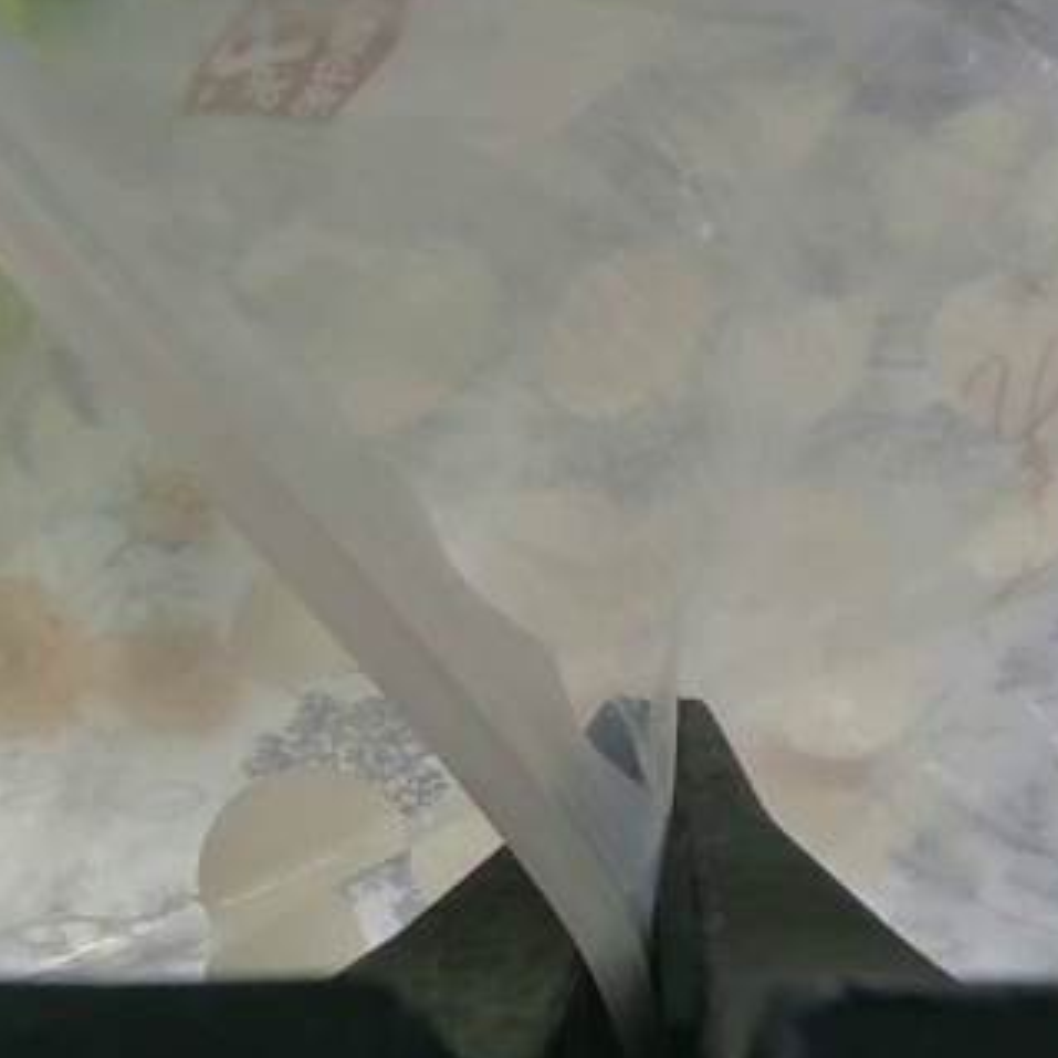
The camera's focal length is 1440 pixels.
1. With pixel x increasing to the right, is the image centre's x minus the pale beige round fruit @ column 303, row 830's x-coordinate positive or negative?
positive
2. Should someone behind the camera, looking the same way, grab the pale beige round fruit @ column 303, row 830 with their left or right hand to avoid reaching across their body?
left
